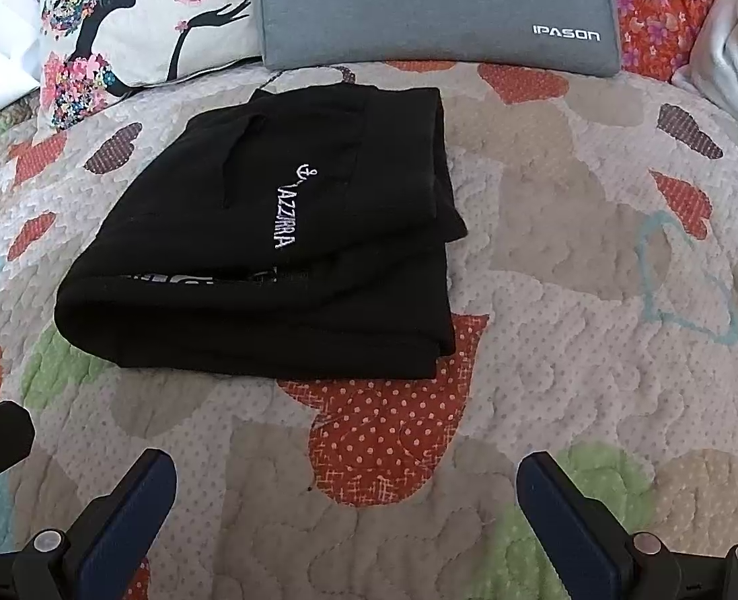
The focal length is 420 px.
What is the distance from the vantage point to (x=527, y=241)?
0.20 m

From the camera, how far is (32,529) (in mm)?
127

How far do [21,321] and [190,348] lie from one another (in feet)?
0.61

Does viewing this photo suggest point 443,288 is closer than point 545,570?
No

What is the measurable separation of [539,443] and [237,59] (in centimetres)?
46.5

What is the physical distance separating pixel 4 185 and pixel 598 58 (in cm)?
69.2

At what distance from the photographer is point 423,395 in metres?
0.16

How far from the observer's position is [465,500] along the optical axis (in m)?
0.13

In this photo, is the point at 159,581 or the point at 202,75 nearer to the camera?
the point at 159,581

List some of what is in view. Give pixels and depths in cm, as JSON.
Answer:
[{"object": "black pants", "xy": [278, 233], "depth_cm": 15.0}, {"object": "heart quilt", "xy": [554, 341], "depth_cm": 16.7}]

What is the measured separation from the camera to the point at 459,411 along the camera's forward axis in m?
0.15

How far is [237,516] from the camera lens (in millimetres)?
131

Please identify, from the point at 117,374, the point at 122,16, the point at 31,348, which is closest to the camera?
the point at 117,374

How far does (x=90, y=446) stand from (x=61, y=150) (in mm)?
412

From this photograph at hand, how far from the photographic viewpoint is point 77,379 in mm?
178

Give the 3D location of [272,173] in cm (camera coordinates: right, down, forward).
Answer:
(-4.5, -6.1, 18.7)

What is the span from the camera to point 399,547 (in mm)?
121

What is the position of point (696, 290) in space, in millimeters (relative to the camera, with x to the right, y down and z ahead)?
(182, -9, 178)
